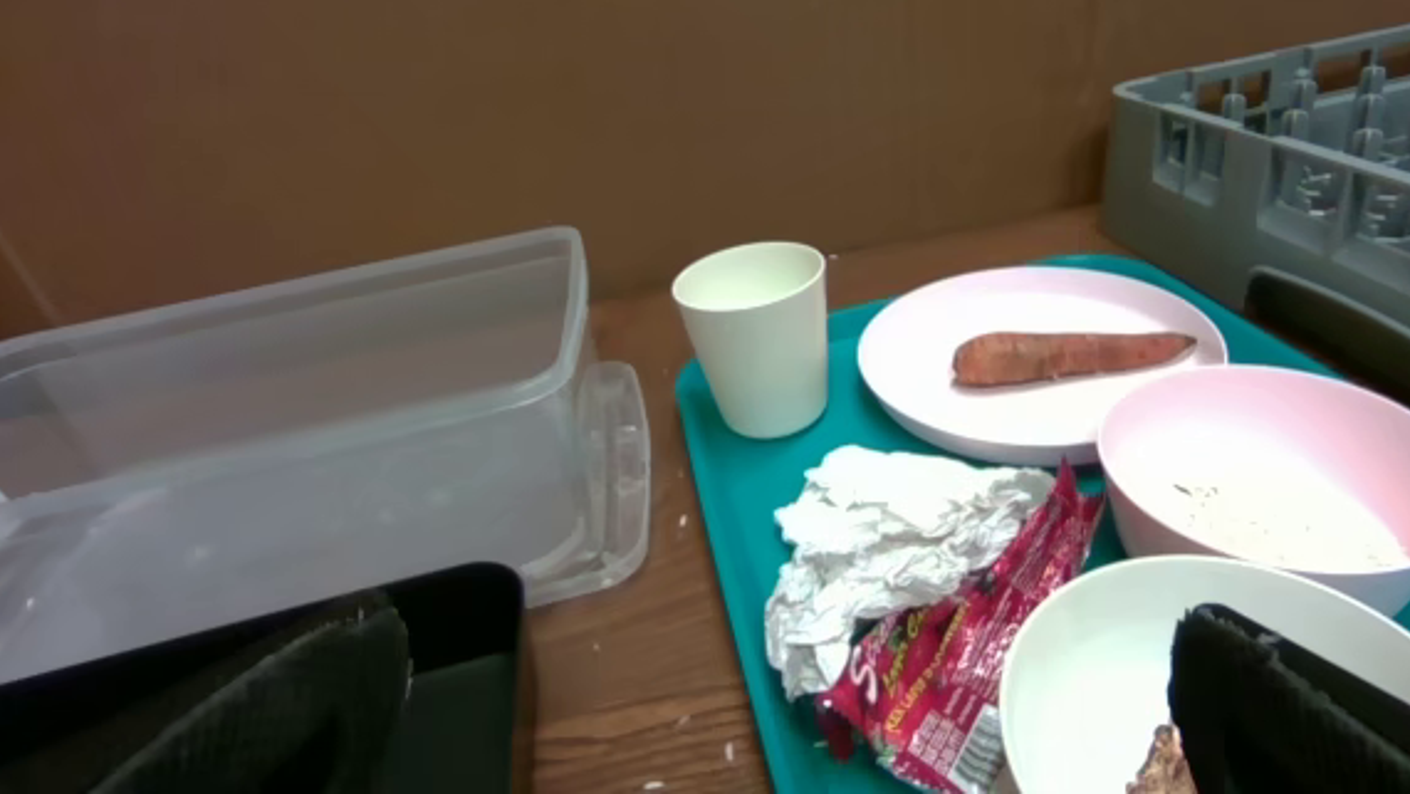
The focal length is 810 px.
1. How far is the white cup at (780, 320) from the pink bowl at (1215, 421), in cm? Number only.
19.3
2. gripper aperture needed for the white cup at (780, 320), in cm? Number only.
6.4
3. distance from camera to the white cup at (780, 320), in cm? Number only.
37.0
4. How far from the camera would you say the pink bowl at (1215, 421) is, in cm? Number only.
34.0
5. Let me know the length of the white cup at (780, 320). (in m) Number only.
0.098
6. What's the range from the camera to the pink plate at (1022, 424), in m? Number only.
0.393
